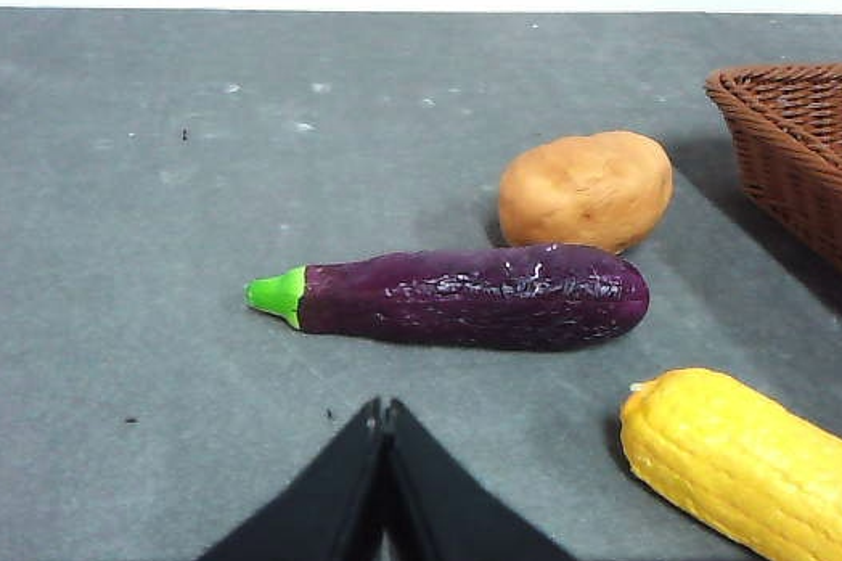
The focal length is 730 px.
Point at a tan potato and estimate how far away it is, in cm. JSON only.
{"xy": [584, 190], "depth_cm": 33.8}
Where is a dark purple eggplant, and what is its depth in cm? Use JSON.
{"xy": [478, 296], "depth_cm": 29.5}
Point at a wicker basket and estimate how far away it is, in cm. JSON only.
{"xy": [815, 156], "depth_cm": 34.5}
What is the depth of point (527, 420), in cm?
28.1
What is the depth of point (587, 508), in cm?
24.8
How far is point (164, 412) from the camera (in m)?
0.274
